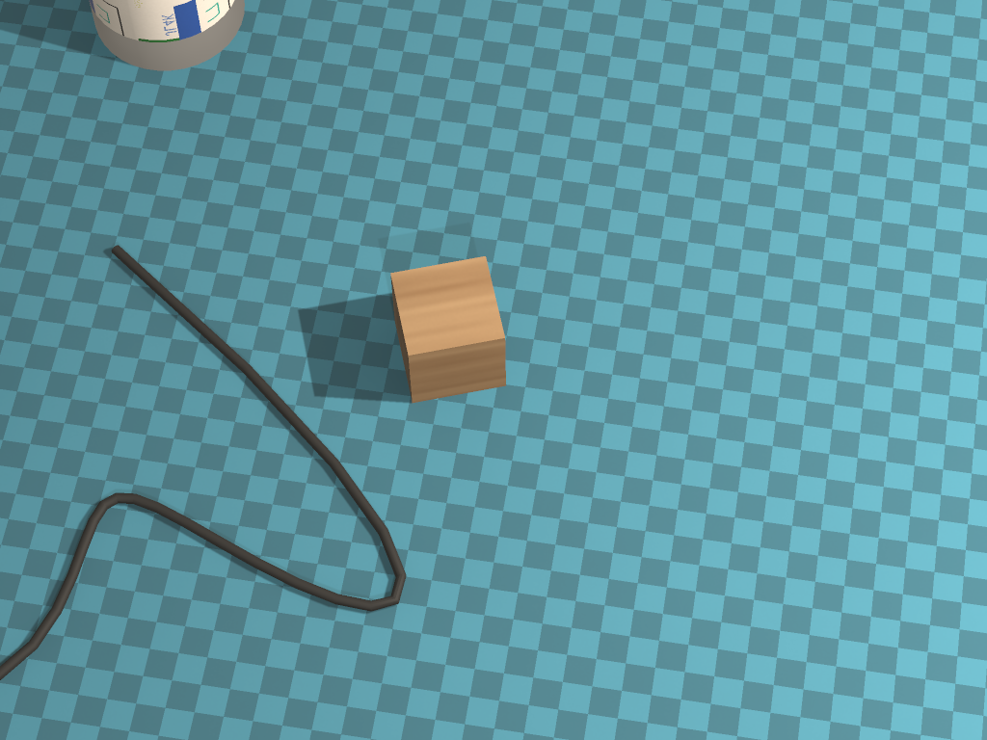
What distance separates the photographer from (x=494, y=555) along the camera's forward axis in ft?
2.32

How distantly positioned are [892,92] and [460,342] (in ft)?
0.57

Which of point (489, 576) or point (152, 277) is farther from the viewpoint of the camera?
point (152, 277)

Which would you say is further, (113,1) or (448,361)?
(113,1)

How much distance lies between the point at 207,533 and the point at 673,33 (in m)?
0.23

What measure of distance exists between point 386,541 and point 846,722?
0.455 feet

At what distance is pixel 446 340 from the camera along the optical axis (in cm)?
70.9

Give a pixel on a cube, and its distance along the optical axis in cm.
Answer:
(449, 329), 71.1 cm

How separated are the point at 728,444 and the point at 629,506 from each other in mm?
35

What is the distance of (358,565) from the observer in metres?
0.71

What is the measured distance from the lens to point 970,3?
31.57 inches

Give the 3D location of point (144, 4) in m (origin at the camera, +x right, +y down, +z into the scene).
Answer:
(-0.108, -0.113, 0.762)

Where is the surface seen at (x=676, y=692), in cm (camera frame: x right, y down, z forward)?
(5.1, 8.9, 68.6)

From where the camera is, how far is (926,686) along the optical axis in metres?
0.69

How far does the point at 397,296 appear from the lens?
717 millimetres

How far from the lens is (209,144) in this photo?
77.8 cm

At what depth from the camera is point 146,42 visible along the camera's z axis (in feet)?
2.56

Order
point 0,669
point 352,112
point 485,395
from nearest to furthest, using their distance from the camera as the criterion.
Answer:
point 0,669 < point 485,395 < point 352,112
